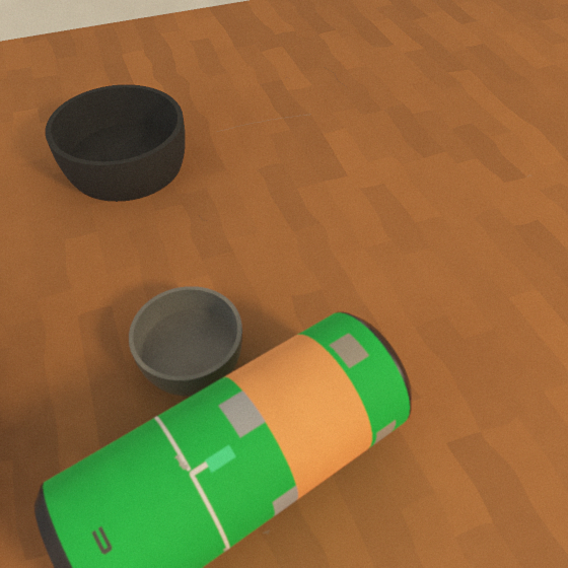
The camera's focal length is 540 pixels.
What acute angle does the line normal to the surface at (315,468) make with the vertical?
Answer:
Roughly 69°.
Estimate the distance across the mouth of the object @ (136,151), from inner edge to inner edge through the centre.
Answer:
Roughly 0.07 m.
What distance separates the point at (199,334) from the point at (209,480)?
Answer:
Roughly 0.10 m.
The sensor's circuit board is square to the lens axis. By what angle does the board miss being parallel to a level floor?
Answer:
Roughly 39°.
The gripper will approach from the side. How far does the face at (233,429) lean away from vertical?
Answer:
Roughly 83°.
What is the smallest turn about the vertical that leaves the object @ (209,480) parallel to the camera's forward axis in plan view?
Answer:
Roughly 55°.
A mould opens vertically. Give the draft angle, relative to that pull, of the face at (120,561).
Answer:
Roughly 51°.
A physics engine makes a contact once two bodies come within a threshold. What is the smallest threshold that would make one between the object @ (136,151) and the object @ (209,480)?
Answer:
Roughly 0.15 m.
